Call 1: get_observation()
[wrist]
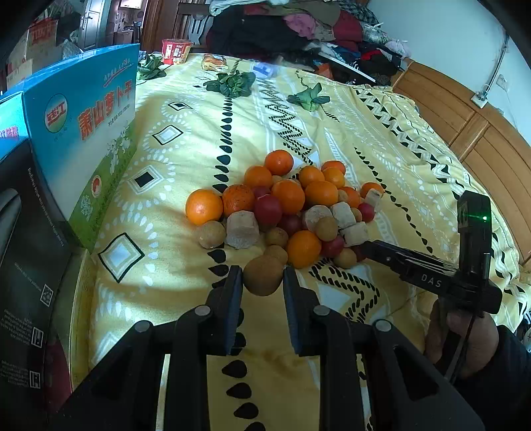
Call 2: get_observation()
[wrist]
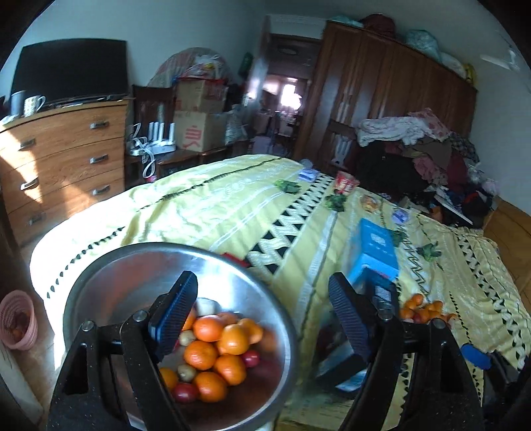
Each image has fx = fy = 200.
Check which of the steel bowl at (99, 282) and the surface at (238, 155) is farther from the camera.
the surface at (238, 155)
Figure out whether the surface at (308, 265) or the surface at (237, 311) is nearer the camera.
the surface at (237, 311)
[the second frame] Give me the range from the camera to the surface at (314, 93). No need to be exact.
roughly 69 inches
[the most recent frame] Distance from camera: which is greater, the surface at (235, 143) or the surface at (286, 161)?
the surface at (235, 143)
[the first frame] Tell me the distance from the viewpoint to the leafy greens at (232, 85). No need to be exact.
roughly 16 inches
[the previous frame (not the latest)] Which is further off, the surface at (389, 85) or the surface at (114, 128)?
the surface at (389, 85)
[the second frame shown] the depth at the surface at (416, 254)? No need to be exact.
roughly 27 inches
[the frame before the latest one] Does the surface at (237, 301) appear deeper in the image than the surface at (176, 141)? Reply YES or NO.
NO
